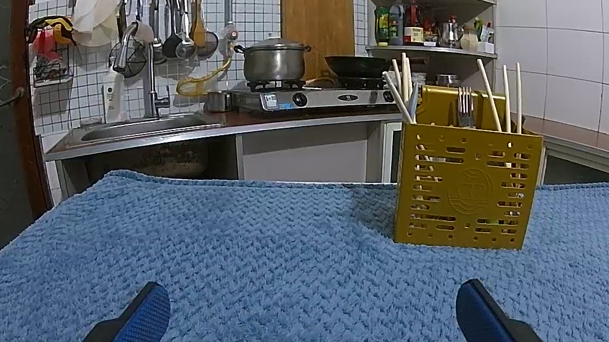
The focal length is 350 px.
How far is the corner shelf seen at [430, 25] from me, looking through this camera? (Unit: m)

1.770 m

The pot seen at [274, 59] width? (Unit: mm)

236 mm

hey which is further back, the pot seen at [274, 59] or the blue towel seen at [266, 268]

the pot

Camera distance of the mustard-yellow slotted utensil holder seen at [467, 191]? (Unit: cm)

33.5 cm

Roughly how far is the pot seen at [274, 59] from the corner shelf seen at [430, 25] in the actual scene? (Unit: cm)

106.8 cm

